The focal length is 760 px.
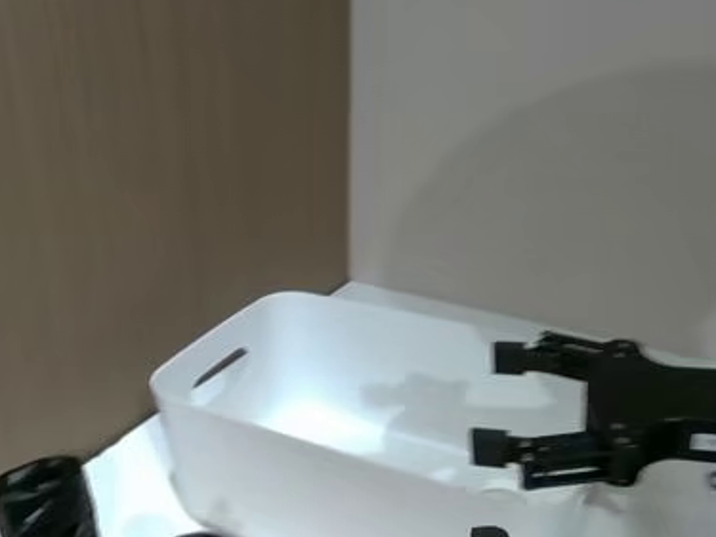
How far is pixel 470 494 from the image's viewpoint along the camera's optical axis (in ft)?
1.36

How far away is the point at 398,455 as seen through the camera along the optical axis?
2.081ft

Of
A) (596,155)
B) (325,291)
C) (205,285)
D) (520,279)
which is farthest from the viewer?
(325,291)

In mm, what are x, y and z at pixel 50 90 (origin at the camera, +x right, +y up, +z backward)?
(-220, 127, -528)

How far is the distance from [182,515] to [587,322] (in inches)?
19.50

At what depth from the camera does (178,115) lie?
0.65 meters

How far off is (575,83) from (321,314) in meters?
0.35

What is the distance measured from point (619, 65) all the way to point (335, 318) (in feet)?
1.20

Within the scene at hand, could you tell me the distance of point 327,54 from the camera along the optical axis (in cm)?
84.1

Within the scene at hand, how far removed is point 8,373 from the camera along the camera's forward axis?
0.54 m

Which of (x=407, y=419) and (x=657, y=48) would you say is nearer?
(x=407, y=419)

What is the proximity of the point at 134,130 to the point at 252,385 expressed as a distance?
0.776 feet

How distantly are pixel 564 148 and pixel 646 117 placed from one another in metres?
0.08

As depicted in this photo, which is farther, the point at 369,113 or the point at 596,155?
the point at 369,113

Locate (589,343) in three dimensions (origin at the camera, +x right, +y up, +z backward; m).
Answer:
(0.125, -0.041, -0.422)

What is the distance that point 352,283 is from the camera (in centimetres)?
97.4

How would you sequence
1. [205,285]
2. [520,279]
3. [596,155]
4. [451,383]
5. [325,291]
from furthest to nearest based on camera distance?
1. [325,291]
2. [520,279]
3. [596,155]
4. [205,285]
5. [451,383]

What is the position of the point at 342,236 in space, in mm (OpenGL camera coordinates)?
(-21, 39, -947)

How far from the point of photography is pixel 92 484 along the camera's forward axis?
1.941ft

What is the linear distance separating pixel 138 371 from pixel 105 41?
0.928 ft

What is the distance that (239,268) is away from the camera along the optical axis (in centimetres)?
77.1

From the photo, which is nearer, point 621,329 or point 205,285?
point 205,285

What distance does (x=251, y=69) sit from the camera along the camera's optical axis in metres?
0.73
